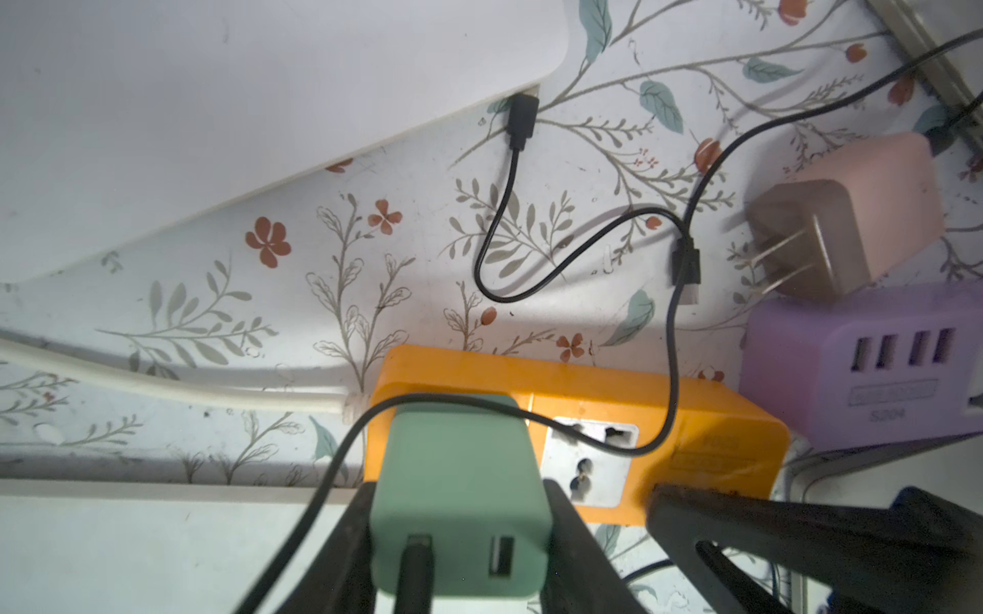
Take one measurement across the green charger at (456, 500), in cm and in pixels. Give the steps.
True size ~ 3.8 cm
Opposite edges: (374, 497), (548, 504)
Apparent size = sqrt((548 - 374)**2 + (504 - 497)**2) = 174 px
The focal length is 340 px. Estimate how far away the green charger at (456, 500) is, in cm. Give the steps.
Distance from the camera = focal length * true size / apparent size = 340 * 3.8 / 174 = 7.4 cm
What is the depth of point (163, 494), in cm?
14.2
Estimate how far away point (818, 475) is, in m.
0.158
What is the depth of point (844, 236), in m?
0.112
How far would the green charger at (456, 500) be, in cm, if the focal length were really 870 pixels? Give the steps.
Distance from the camera = focal length * true size / apparent size = 870 * 3.8 / 174 = 19.0 cm
